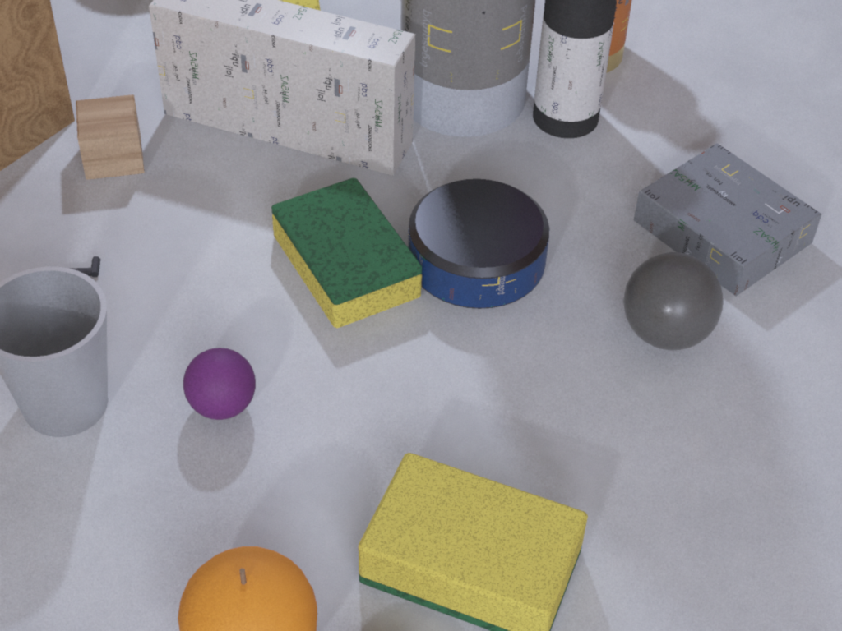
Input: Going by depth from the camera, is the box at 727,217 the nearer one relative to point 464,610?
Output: no
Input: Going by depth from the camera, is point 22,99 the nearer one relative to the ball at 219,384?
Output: no
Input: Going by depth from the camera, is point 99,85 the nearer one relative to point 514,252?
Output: no
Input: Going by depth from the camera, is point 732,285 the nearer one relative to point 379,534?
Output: no
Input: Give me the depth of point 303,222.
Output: roughly 0.846 m
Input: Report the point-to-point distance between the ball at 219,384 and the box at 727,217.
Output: roughly 0.331 m
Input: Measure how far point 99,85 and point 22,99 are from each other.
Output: roughly 0.085 m
